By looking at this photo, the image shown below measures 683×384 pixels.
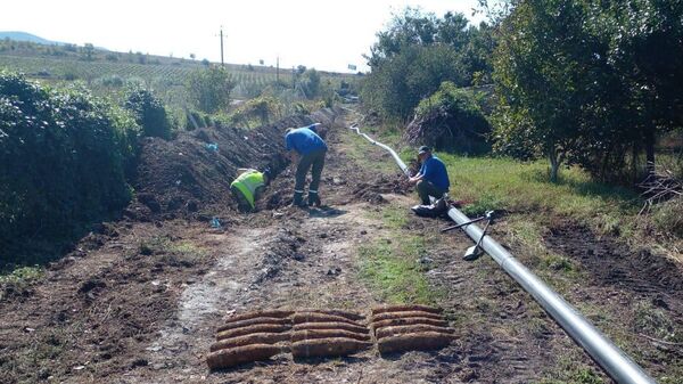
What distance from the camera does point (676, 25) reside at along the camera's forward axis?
991 cm

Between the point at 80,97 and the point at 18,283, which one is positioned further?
the point at 80,97

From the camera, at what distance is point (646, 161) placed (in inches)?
448

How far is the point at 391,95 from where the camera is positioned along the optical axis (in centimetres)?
3131

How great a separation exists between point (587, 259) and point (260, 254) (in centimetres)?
427

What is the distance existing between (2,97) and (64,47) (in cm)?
7029

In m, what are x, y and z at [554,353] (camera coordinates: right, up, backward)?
(1.78, -1.34, -5.08)

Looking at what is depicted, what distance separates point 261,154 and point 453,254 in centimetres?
1198

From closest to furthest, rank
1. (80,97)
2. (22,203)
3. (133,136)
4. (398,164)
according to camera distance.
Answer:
(22,203) < (80,97) < (133,136) < (398,164)

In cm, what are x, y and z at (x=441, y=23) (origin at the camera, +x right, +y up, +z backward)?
(807, 1365, -4950)

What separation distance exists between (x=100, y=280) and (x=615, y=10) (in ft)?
31.6

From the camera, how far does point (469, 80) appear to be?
30.1 metres

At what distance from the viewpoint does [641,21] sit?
401 inches

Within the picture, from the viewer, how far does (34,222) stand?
28.8 ft

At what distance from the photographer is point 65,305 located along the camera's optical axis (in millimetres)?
6453

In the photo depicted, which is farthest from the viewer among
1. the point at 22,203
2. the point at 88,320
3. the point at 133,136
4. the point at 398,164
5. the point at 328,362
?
the point at 398,164

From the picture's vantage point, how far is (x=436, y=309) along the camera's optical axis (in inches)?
239

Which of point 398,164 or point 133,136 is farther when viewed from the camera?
point 398,164

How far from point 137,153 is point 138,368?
9.53 m

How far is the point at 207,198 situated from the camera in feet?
41.3

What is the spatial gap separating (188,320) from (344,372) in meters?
2.05

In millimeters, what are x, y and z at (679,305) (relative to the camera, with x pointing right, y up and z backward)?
(3326, -1122, -6020)

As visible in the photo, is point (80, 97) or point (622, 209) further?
point (80, 97)
